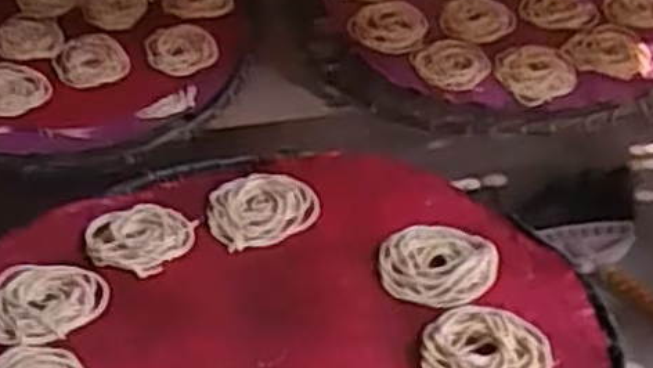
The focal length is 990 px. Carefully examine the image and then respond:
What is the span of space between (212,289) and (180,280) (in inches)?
0.86

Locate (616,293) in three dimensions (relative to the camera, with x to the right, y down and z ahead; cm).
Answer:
(33.6, 12.7, 118.2)

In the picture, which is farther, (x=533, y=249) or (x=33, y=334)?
(x=533, y=249)

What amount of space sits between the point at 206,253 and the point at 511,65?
401mm

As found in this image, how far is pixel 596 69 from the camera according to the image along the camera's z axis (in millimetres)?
909

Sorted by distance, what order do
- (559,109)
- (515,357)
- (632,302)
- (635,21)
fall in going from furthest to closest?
(632,302) > (635,21) > (559,109) > (515,357)

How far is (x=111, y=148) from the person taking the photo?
815 millimetres

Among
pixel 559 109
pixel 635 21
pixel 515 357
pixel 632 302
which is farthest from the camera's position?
pixel 632 302

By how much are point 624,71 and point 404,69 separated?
0.20 metres

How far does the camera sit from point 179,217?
0.63 m

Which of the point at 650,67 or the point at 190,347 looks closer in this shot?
the point at 190,347

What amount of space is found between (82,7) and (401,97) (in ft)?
1.08

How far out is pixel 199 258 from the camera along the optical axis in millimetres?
613

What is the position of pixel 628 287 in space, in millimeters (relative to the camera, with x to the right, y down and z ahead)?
(350, 119, 1183)

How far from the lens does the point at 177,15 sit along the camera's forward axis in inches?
37.78

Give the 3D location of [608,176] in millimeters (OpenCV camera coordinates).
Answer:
(388, -11, 1399)

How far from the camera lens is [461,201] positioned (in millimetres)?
645

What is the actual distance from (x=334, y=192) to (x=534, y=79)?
0.30 meters

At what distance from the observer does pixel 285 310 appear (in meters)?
0.57

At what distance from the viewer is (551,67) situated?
0.90m

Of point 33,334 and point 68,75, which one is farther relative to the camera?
point 68,75

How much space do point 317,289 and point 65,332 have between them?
14.7 cm

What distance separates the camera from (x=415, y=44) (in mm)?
930
